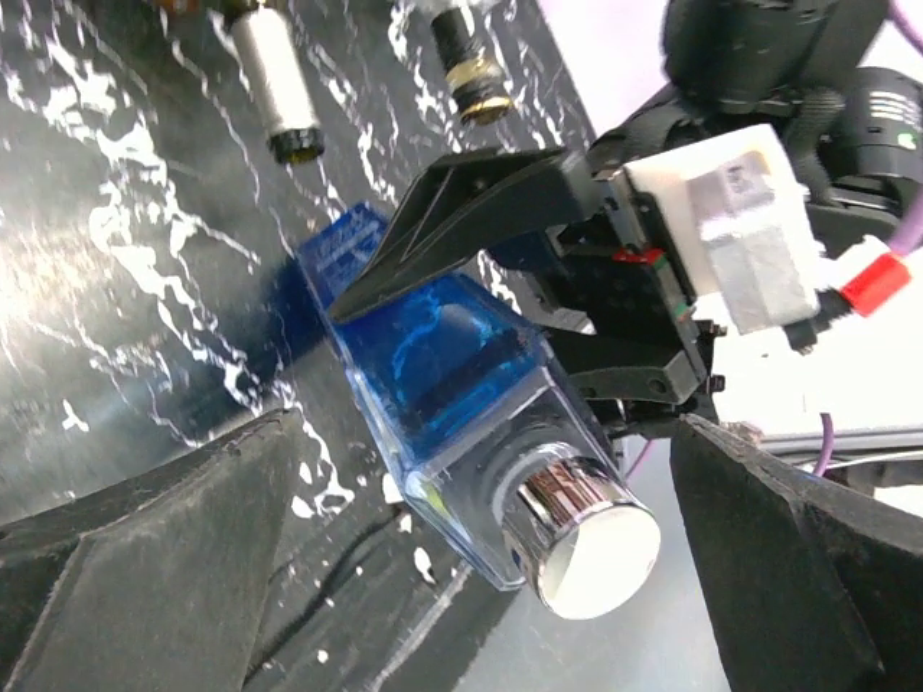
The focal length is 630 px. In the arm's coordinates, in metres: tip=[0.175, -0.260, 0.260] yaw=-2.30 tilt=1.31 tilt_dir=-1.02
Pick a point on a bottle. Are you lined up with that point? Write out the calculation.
Bottle: at (489, 438)
Where the gripper would land if it went straight down: (439, 433)
Error right in the picture ≈ 0.009 m
Error up in the picture ≈ -0.001 m
Picture right, in the arm's axes = (cos(yaw), sin(yaw)) = (cos(-2.30), sin(-2.30)) = (-0.666, -0.746)
Picture up, in the arm's axes = (-sin(yaw), cos(yaw)) = (0.746, -0.666)
Move = error right × picture right + error up × picture up = 0.009 × (-0.666, -0.746) + (-0.001) × (0.746, -0.666) = (-0.007, -0.006) m
Goal = tip + move = (0.175, -0.260) + (-0.007, -0.006) = (0.168, -0.266) m
Distance to move = √((-0.007)² + (-0.006)²) = 0.009 m
Lined up (within 0.02 m)? 0.009 < 0.02, so yes
